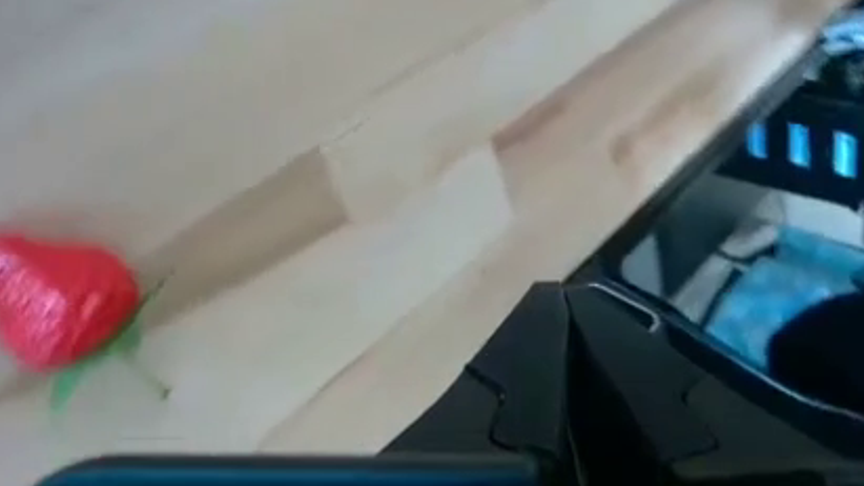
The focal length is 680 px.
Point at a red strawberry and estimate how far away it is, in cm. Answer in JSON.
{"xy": [55, 301], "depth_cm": 15.9}
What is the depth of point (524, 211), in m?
0.311
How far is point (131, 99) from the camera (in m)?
0.180
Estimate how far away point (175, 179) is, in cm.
19.4
